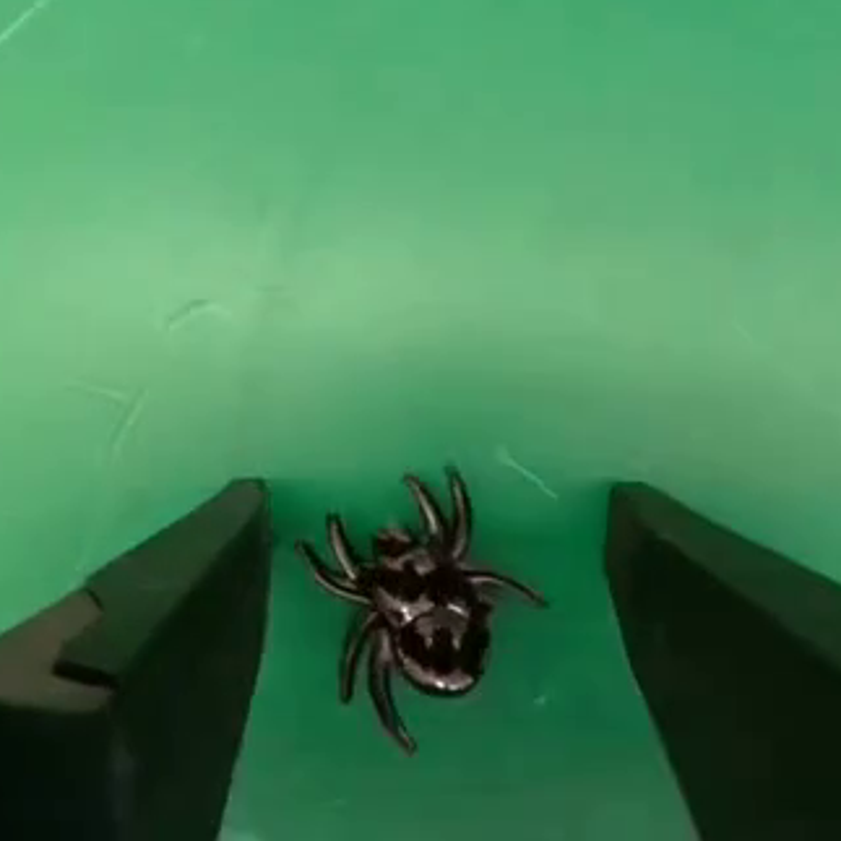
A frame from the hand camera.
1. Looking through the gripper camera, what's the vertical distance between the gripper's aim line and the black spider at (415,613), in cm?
Down: 0.9 centimetres.
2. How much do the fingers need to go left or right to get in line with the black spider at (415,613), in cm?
Left: 0.5 centimetres.
